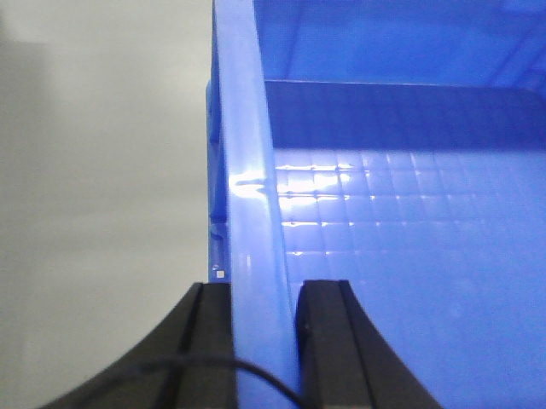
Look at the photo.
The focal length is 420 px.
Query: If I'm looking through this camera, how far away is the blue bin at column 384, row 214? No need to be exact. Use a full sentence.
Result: Seen from the camera, the blue bin at column 384, row 214 lies at a depth of 0.31 m.
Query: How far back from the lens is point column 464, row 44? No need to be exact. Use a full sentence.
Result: The range from the camera to point column 464, row 44 is 0.35 m.
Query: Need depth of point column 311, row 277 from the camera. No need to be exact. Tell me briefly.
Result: The depth of point column 311, row 277 is 0.31 m.
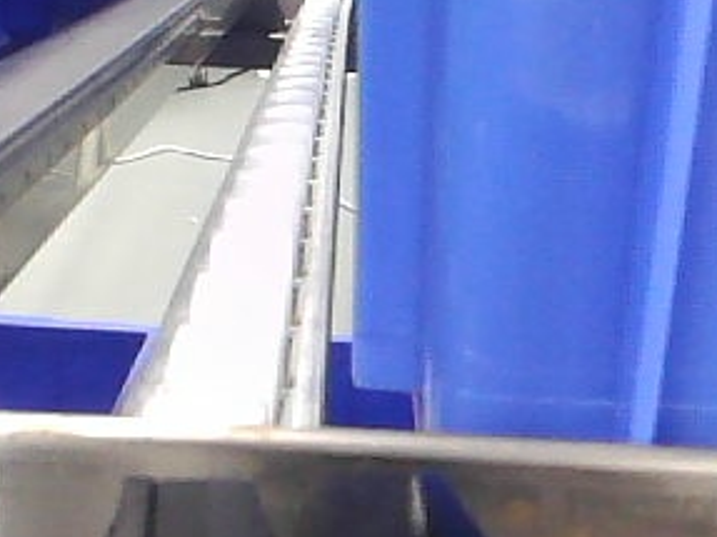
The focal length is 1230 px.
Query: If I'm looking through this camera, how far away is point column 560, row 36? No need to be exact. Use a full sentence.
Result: Seen from the camera, point column 560, row 36 lies at a depth of 0.18 m.
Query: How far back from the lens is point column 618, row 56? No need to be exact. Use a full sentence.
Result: The range from the camera to point column 618, row 56 is 0.18 m.
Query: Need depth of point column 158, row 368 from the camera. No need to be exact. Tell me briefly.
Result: The depth of point column 158, row 368 is 0.25 m.
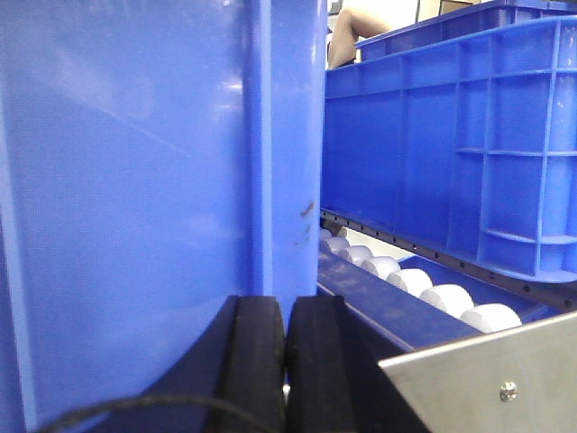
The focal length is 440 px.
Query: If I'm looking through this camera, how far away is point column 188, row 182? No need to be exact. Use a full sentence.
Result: Seen from the camera, point column 188, row 182 lies at a depth of 0.19 m.
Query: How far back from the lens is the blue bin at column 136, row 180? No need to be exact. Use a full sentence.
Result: The range from the camera to the blue bin at column 136, row 180 is 0.18 m.
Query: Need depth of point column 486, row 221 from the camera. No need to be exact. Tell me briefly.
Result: The depth of point column 486, row 221 is 0.32 m.
